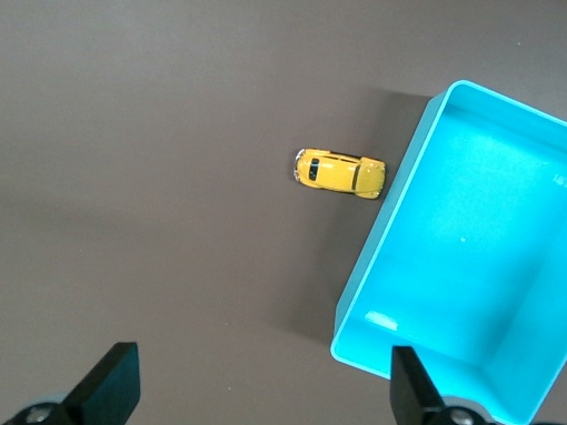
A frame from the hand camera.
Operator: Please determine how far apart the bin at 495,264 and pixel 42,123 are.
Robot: around 603 millimetres
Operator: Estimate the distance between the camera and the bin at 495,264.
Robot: around 544 millimetres
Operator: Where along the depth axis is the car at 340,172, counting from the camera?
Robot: around 502 millimetres
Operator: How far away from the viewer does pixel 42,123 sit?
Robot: around 547 millimetres
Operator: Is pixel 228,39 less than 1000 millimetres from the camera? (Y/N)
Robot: Y
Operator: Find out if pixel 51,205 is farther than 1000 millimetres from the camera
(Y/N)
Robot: N
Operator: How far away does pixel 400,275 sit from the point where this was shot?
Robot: around 556 millimetres
